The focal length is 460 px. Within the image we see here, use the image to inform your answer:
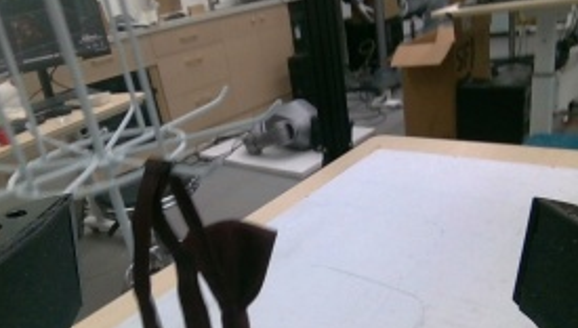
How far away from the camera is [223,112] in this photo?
10.653ft

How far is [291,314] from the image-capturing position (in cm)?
41.2

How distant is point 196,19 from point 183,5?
0.477 meters

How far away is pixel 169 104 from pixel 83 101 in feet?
9.070

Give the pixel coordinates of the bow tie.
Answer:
(213, 324)

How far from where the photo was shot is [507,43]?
4354 mm

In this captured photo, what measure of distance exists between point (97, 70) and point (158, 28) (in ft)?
1.958

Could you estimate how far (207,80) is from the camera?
310.4 cm

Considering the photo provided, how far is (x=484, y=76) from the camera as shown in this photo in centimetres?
254.5

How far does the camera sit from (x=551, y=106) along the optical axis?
6.450ft

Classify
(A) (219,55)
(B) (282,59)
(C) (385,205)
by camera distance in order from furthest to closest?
(B) (282,59) > (A) (219,55) > (C) (385,205)

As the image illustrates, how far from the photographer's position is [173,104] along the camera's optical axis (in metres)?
2.933

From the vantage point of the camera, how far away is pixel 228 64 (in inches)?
126.68

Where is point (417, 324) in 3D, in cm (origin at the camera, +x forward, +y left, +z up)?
(38.1, -10.5, -13.4)

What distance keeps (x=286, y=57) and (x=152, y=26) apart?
119.0 centimetres

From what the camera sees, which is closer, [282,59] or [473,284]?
[473,284]

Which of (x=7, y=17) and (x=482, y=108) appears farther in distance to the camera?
(x=482, y=108)

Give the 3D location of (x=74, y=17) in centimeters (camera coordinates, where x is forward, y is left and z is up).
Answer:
(179.7, 86.8, 59.1)
